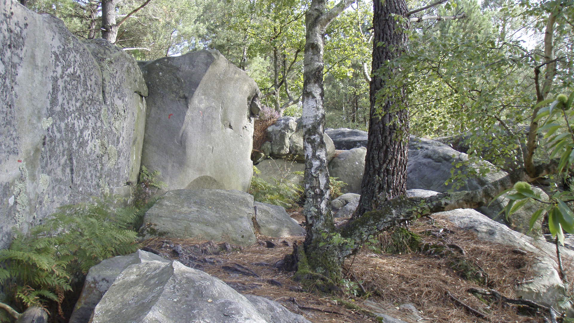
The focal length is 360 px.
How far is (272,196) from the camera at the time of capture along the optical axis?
788cm

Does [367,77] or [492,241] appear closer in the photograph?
[492,241]

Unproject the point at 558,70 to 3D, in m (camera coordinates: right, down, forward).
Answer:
(1.96, -0.66, 2.62)

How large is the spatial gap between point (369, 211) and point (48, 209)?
311 centimetres

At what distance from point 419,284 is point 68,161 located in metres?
3.90

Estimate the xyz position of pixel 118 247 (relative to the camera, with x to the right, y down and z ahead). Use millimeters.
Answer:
(-1583, 806, 3393)

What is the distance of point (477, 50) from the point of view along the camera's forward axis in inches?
110

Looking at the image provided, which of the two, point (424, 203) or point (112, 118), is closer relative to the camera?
point (424, 203)

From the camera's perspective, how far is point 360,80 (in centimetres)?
1480

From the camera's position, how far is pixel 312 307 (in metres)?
2.96

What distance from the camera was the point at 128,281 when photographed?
2.24 m

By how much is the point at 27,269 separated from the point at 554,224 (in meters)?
3.16

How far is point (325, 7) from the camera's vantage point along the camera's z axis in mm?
4078

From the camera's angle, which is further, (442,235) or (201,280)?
(442,235)

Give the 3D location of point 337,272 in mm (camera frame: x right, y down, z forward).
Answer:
(497, 1087, 3549)

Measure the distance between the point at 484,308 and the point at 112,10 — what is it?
1002cm

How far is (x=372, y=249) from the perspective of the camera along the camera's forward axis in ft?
12.2

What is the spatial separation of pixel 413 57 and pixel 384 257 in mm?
2484

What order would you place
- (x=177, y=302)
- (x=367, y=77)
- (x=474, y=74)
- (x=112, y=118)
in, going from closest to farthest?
(x=177, y=302) < (x=474, y=74) < (x=112, y=118) < (x=367, y=77)

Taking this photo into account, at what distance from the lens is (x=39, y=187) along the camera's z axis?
3266 millimetres

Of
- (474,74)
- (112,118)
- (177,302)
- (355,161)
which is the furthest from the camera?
(355,161)

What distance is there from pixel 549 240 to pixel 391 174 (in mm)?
2825

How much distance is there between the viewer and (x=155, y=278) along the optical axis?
2.21 meters
